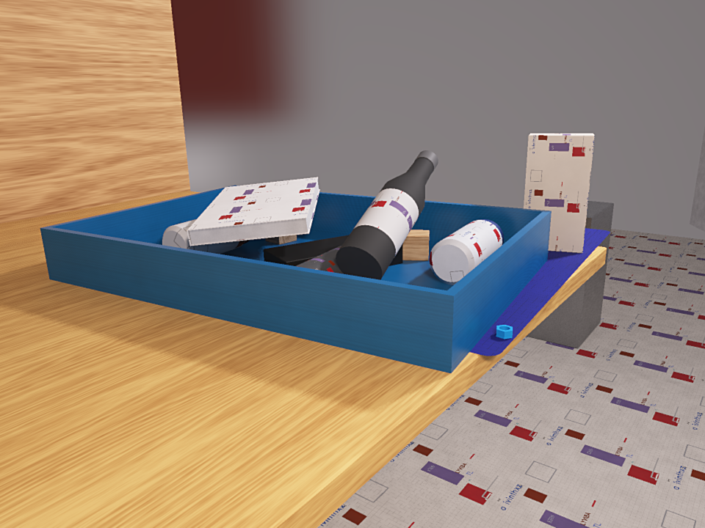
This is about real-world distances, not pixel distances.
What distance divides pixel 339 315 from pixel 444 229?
0.392 m

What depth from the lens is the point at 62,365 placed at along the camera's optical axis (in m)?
0.546

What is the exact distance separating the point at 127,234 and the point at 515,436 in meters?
1.594

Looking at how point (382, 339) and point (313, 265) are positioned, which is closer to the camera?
point (382, 339)

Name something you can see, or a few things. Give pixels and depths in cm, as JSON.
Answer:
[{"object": "nut", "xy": [504, 331], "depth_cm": 58.0}, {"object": "box", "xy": [560, 185], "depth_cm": 85.8}]

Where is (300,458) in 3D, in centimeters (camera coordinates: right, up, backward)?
(-3.6, -13.7, -40.0)

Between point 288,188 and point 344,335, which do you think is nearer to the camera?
point 344,335

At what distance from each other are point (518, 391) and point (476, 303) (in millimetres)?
1898

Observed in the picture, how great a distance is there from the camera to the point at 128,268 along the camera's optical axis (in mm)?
708

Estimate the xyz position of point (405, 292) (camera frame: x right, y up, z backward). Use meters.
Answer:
(0.048, -0.026, -0.516)

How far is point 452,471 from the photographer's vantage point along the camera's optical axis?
1.831 metres

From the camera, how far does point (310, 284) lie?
22.40 inches

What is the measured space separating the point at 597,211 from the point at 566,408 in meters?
0.945

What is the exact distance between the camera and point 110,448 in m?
0.416

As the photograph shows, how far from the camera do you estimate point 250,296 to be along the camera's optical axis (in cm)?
61.5

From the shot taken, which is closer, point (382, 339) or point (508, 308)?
point (382, 339)

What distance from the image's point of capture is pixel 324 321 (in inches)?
22.52

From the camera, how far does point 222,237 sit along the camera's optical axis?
2.515 ft
